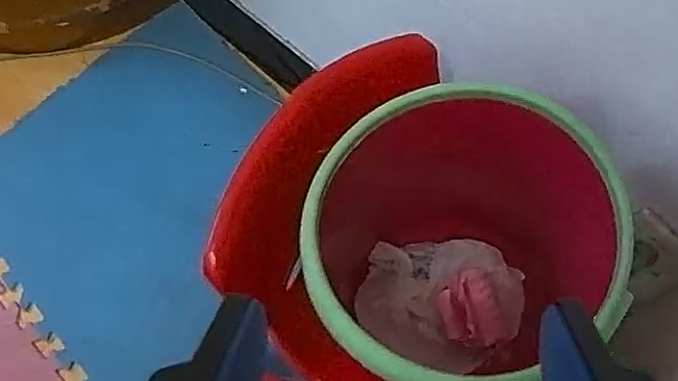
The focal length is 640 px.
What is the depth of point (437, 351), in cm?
60.6
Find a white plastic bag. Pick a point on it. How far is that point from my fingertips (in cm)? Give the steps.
Where the fingertips would meet: pixel (398, 314), depth: about 13.1 cm
White plastic bag: pixel (445, 307), depth: about 61.9 cm
Forward = object depth - fingertip depth = 61.9 - 13.1 = 48.8 cm
Right of the fingertips: about 4.5 cm
Down from the fingertips: about 12.3 cm
Distance = sqrt(forward^2 + right^2 + down^2) = sqrt(48.8^2 + 4.5^2 + 12.3^2) = 50.5 cm
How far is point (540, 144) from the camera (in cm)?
52.1
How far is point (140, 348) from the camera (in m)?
0.821
